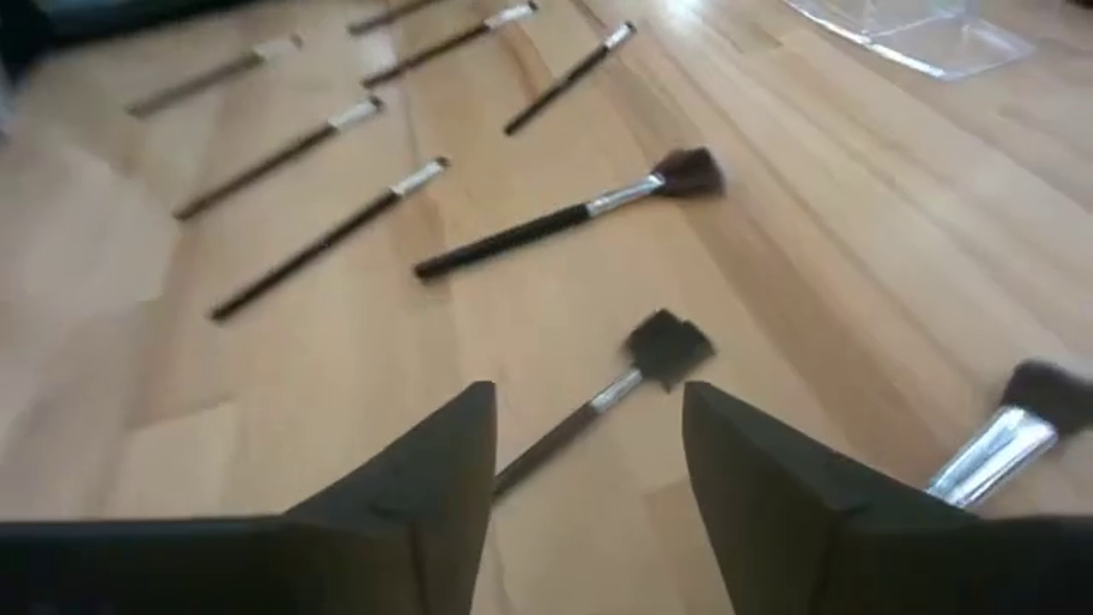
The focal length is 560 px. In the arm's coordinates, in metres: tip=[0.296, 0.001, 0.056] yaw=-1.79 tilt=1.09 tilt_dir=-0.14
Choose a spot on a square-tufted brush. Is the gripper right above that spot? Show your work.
Square-tufted brush: at (663, 347)
Where the gripper would land: (614, 539)
Offset right in the picture ≈ 0.024 m
Offset up in the picture ≈ 0.069 m
Picture right, in the arm's axes = (cos(yaw), sin(yaw)) = (cos(-1.79), sin(-1.79)) = (-0.217, -0.976)
Picture up, in the arm's axes = (-sin(yaw), cos(yaw)) = (0.976, -0.217)
Move = offset right × picture right + offset up × picture up = 0.024 × (-0.217, -0.976) + 0.069 × (0.976, -0.217) = (0.062, -0.038) m
New position = tip + move = (0.296, 0.001) + (0.062, -0.038) = (0.358, -0.037) m
Distance to move = √(0.062² + (-0.038)²) = 0.073 m
Lined up (within 0.02 m)? 0.073 ≥ 0.02, so no
